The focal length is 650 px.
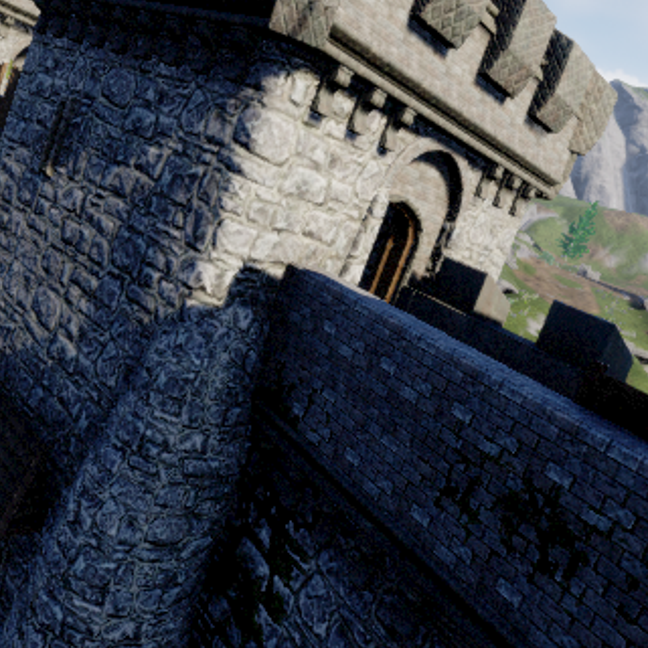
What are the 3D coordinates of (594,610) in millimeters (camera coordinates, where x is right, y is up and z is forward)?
(2805, -2932, 6871)

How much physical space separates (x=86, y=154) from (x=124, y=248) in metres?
2.82

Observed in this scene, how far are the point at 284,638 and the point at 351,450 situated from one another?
366 centimetres

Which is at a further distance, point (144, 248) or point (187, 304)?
point (144, 248)

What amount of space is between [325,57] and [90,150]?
6083 mm

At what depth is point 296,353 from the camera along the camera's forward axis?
36.9 feet

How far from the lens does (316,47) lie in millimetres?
9701

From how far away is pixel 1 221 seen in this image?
1605 cm

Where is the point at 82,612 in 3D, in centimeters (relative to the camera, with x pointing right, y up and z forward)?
(-396, -468, 1117)

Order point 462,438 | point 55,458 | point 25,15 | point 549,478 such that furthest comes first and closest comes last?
point 25,15
point 55,458
point 462,438
point 549,478

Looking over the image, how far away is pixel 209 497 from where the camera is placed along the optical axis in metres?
11.8

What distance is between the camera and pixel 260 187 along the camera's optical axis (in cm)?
1070

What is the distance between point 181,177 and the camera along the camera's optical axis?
11.5 meters

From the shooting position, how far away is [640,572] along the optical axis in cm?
657

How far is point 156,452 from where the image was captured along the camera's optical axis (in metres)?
11.0

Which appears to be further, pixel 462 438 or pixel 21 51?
pixel 21 51

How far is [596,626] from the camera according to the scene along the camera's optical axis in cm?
684

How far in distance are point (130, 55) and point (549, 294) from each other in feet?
198

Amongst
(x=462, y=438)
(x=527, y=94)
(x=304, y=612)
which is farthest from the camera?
(x=527, y=94)

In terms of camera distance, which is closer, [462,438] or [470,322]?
[462,438]

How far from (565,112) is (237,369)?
9.99m

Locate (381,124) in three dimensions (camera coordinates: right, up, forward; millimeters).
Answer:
(1114, 3849, 12107)

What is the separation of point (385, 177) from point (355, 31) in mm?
3262
